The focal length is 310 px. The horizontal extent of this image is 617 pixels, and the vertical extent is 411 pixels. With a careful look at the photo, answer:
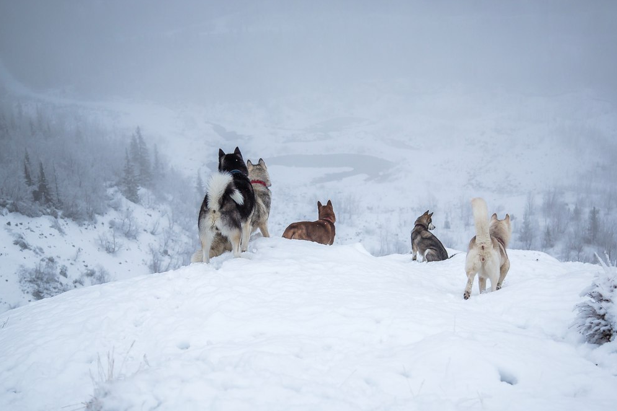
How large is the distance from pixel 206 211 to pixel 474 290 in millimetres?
7046

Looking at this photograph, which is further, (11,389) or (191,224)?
(191,224)

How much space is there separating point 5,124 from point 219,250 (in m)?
91.7

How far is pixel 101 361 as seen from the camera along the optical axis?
12.8ft

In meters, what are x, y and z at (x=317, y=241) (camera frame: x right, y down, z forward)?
(0.37, 1.43, 11.83)

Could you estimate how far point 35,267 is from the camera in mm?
30028

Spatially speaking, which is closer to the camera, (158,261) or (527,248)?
(158,261)

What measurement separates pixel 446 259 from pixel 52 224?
42477 mm

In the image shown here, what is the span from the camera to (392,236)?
220ft

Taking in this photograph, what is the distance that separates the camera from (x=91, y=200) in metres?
48.0

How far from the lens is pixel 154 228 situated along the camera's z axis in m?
50.9

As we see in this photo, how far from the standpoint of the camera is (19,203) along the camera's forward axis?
36.3m

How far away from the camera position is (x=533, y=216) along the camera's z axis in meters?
75.5

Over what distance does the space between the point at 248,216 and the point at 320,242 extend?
15.0 feet

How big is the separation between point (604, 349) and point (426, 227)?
985 cm

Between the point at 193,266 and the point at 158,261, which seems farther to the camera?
the point at 158,261

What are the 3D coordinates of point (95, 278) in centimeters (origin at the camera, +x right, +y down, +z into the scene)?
(-2237, 787, 3372)

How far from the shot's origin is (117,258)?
127 ft

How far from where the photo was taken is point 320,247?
9.63 metres

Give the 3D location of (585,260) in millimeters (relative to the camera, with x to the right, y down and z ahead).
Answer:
(48392, 9752, 52036)

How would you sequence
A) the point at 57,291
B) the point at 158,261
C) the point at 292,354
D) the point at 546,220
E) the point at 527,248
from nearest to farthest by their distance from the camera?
the point at 292,354
the point at 57,291
the point at 158,261
the point at 527,248
the point at 546,220

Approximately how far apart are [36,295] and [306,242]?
30.3 metres

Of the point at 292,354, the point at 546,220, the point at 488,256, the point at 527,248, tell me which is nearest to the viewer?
the point at 292,354
